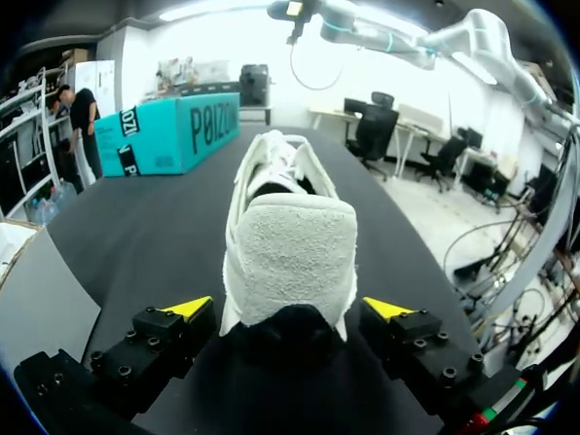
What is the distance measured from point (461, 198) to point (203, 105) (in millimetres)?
3566

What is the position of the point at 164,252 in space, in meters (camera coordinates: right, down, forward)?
(-0.138, 0.038, 0.195)

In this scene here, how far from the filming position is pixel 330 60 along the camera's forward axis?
7.713ft

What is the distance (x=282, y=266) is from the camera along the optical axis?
0.239 ft

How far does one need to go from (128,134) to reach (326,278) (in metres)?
0.474

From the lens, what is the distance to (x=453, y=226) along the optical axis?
1.704 metres

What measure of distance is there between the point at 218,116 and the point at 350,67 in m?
2.978

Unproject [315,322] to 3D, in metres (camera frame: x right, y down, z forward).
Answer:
(0.011, 0.045, 0.079)

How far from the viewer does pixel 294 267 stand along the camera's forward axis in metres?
0.073

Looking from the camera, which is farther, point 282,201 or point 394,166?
point 394,166

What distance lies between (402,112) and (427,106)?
23.46 inches

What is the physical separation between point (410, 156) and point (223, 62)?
10.664 feet

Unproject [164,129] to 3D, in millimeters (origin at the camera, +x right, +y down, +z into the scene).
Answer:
(-238, -169, 314)

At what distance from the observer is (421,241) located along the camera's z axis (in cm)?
24.7

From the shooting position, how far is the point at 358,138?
6.984 ft

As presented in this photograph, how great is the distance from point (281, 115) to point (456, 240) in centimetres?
274.6

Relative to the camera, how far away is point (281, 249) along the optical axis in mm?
71

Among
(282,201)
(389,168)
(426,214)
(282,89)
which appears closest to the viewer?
(282,201)

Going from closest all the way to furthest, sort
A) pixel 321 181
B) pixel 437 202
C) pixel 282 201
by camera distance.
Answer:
pixel 282 201 < pixel 321 181 < pixel 437 202

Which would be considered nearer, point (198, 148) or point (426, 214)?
point (198, 148)

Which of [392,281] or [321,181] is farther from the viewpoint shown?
[392,281]

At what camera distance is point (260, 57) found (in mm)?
2292

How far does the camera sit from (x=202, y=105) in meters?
0.386
